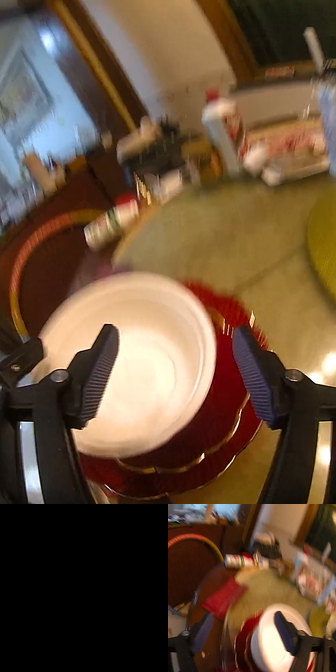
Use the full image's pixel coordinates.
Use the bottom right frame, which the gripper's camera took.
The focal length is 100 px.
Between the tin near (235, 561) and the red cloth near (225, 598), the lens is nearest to the red cloth.
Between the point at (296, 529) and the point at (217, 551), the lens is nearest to the point at (217, 551).
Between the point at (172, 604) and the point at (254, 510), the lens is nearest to the point at (172, 604).
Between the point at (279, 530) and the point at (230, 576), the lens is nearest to the point at (230, 576).
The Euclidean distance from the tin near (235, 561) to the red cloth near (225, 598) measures 0.23 m.
